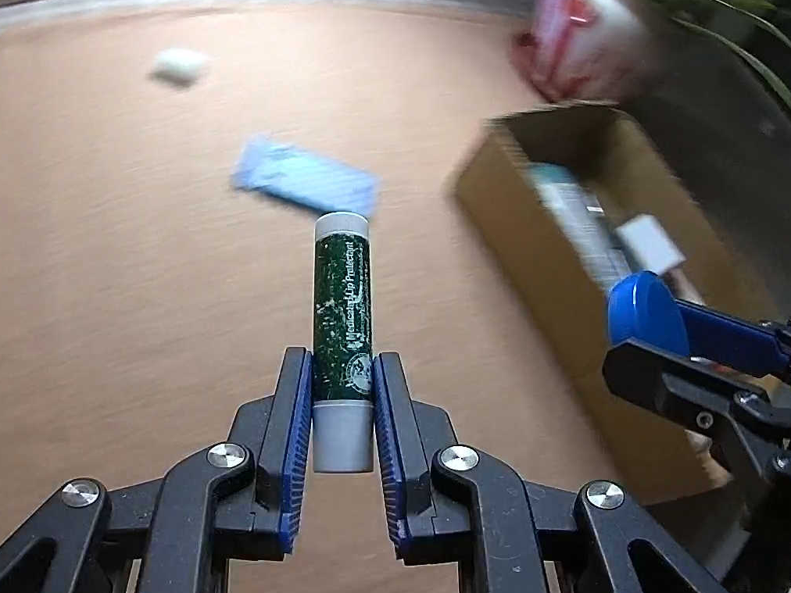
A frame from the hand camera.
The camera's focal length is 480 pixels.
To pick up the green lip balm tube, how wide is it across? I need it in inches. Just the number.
0.6

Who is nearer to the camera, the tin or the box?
tin

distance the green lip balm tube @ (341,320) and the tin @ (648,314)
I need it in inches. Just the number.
4.1

